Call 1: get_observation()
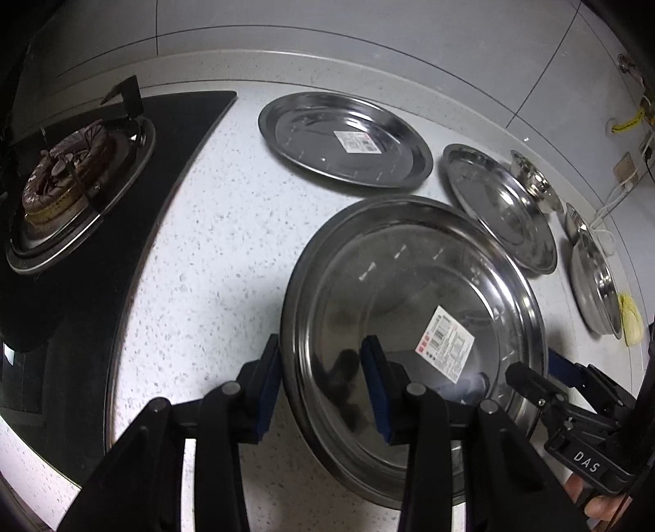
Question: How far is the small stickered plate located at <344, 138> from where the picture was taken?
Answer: about 226mm

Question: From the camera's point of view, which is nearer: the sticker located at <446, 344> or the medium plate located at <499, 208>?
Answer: the sticker

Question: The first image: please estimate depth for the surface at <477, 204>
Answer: about 229mm

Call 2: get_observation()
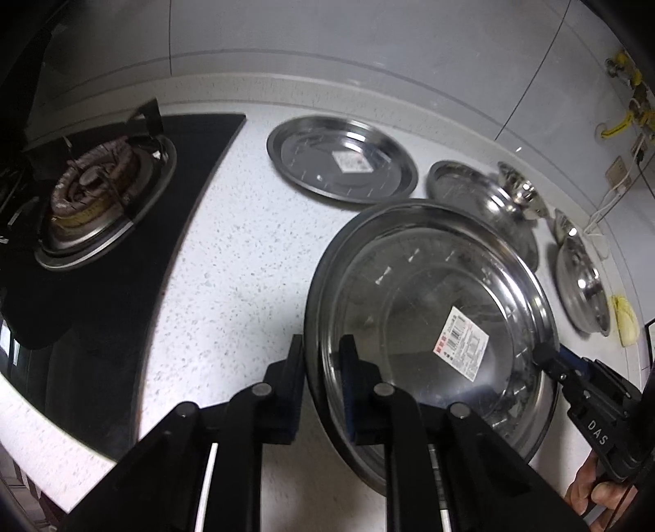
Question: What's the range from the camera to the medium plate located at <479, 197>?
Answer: about 302mm

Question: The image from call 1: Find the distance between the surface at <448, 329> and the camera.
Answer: about 152mm

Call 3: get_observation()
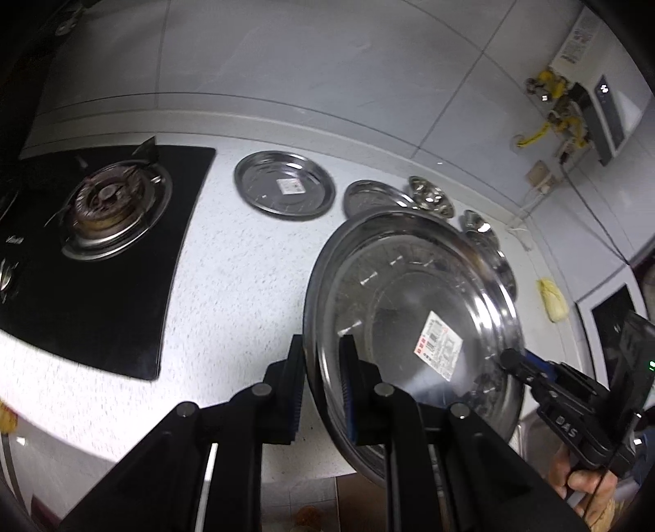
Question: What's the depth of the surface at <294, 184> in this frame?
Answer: about 411mm

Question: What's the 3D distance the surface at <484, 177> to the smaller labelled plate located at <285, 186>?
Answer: about 566mm

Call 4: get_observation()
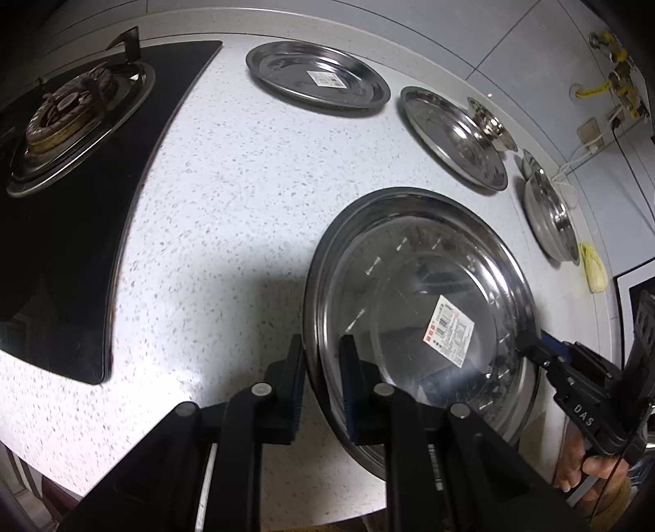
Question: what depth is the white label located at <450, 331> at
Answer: about 156mm

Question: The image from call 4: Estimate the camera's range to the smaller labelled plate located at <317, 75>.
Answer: about 232mm

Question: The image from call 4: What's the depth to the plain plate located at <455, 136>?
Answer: about 287mm

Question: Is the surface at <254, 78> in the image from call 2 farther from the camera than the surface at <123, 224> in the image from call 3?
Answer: yes

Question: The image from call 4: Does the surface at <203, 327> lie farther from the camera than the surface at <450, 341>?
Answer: no

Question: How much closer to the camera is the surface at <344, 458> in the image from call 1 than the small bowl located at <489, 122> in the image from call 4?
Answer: 235mm

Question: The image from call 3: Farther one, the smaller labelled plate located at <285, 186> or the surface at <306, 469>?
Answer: the smaller labelled plate located at <285, 186>

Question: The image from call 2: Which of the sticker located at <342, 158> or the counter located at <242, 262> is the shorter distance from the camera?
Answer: the counter

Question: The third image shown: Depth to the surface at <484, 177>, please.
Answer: about 574mm

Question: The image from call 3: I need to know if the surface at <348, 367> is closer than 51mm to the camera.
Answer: no

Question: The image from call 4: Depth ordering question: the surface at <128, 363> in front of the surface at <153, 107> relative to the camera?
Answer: yes

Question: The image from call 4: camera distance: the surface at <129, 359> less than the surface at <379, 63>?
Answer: yes

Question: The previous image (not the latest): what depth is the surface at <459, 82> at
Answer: about 348mm

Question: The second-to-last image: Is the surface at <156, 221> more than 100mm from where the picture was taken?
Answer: yes

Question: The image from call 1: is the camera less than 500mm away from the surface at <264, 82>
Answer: yes

